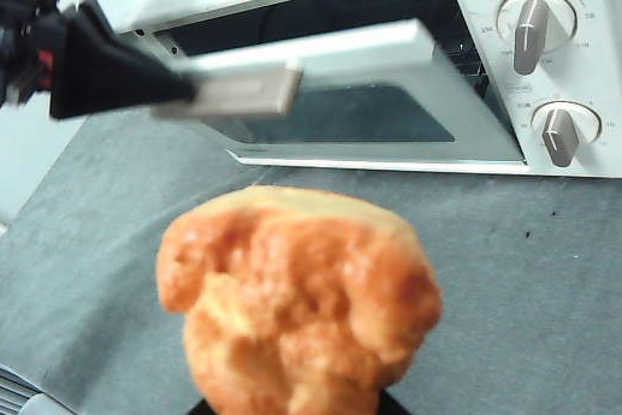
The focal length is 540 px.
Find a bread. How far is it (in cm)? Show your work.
Location: (296, 324)
Opposite edges: (164, 235), (402, 374)
Size in pixels = √((402 − 164)² + (374 − 235)²) = 276 px
Real size ≈ 4.4 cm
Depth = focal length × real size ÷ size in pixels = 540 × 4.4 ÷ 276 = 8.6 cm
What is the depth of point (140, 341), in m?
0.546
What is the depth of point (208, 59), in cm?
37.3
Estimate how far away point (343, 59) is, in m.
0.317
